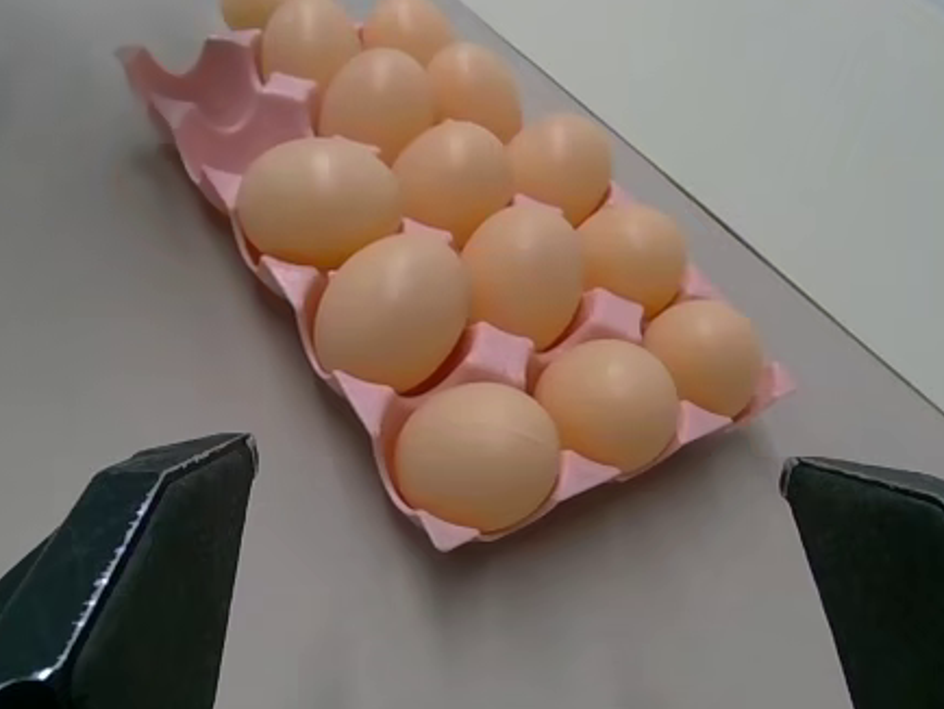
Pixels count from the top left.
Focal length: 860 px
Does the egg located at (x=479, y=444) measure less than 2.2 cm from side to side?
(a) Yes
(b) No
Answer: b
